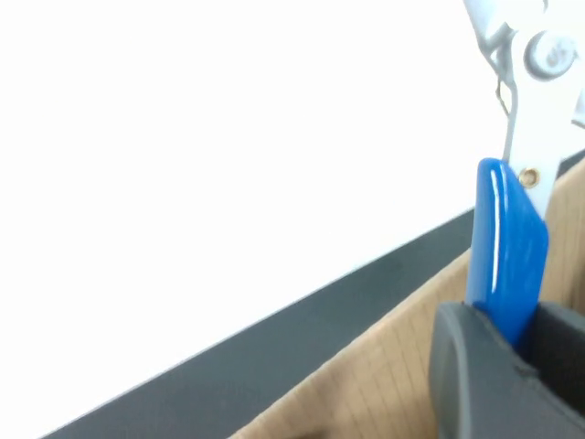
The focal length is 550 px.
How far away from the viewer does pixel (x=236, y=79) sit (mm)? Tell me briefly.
The camera sees pixel (x=236, y=79) at a depth of 421 millimetres.
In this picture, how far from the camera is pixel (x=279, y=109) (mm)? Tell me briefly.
Pixel (x=279, y=109) has a depth from the camera of 448 millimetres.
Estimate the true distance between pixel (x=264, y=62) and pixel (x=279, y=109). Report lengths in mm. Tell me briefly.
Measured point to point, pixel (x=264, y=62) and pixel (x=279, y=109) are 40 millimetres apart.
